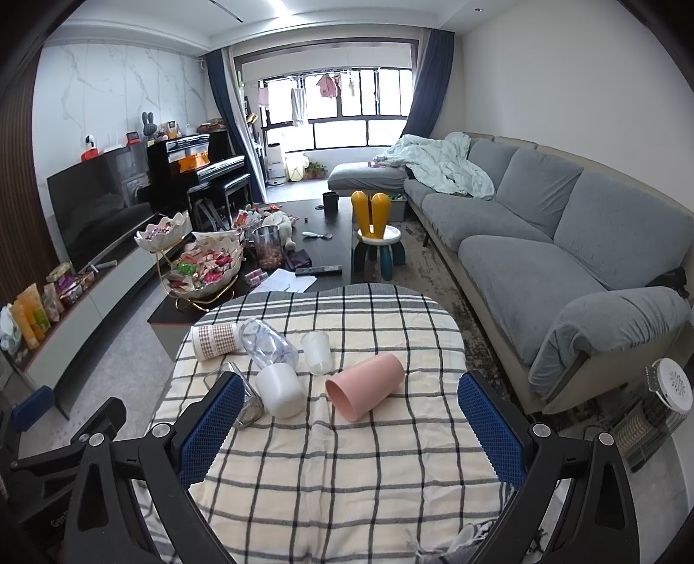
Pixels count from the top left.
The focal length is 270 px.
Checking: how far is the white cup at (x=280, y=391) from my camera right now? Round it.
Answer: 35 centimeters
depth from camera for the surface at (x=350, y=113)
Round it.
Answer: 374 centimeters
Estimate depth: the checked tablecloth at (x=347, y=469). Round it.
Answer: 31 centimeters
